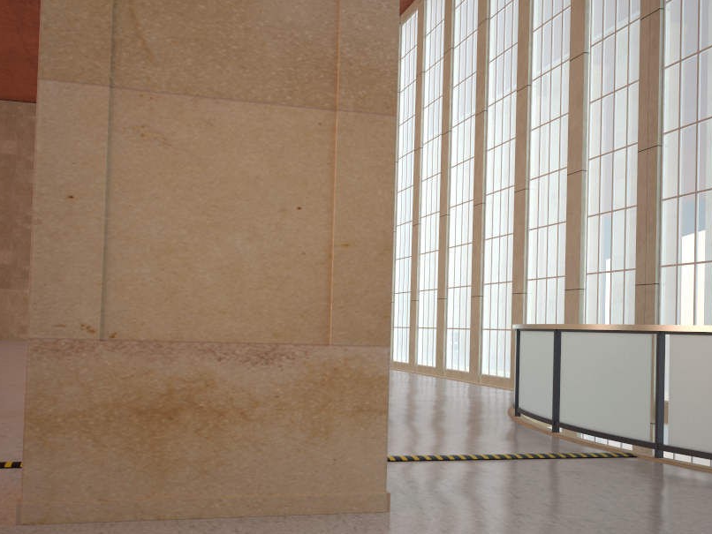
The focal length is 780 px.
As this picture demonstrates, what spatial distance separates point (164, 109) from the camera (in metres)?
6.53

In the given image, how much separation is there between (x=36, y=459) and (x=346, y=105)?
155 inches

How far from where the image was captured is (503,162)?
28443 mm

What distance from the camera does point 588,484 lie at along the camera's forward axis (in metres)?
8.40

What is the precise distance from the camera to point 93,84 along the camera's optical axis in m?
6.35

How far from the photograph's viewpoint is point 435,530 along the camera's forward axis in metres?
6.23

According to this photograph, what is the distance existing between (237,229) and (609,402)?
685 centimetres

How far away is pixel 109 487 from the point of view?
617cm

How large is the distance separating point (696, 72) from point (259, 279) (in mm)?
16093

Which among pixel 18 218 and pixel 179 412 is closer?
pixel 179 412

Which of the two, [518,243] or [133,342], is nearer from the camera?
[133,342]

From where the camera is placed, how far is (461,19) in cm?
3282

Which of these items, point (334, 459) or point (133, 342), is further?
point (334, 459)

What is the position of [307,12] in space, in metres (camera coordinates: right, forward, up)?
(-0.42, 6.95, 2.22)

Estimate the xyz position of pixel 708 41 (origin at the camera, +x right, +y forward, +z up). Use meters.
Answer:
(8.26, 18.84, 5.28)

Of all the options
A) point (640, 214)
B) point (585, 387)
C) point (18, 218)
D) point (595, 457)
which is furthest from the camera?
point (18, 218)

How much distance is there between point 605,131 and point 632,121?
4.05 feet

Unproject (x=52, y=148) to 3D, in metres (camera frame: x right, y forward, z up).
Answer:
(-2.42, 6.22, 0.94)

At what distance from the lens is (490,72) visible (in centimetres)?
2992

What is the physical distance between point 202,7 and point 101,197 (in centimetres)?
184

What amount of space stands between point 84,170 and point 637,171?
17.5m

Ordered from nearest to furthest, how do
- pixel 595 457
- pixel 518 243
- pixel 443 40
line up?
pixel 595 457
pixel 518 243
pixel 443 40

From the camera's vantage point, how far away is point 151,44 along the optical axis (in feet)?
21.4
